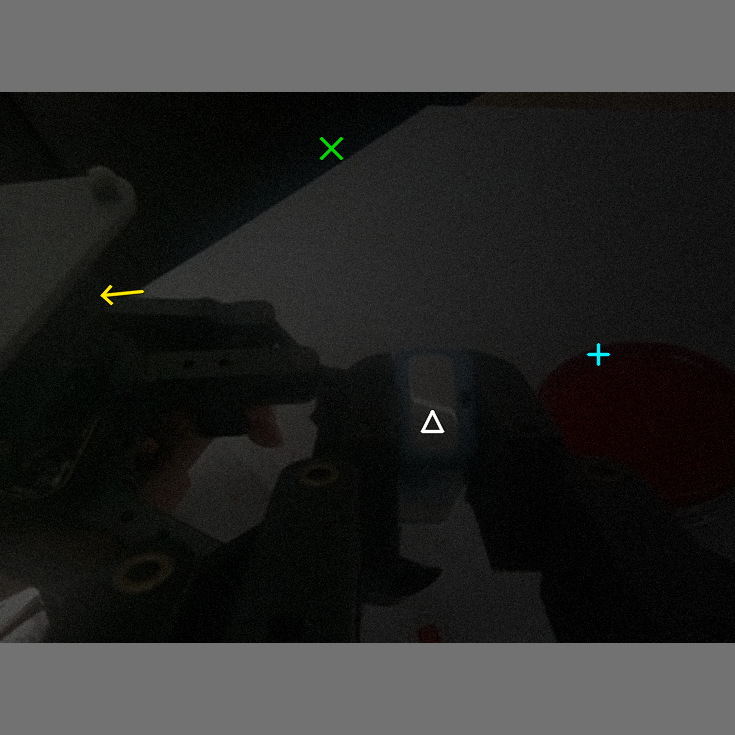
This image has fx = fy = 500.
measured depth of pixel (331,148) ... 116 cm
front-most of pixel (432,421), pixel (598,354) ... Pixel (432,421)
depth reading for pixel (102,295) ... 14 cm
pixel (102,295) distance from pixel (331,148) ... 112 cm
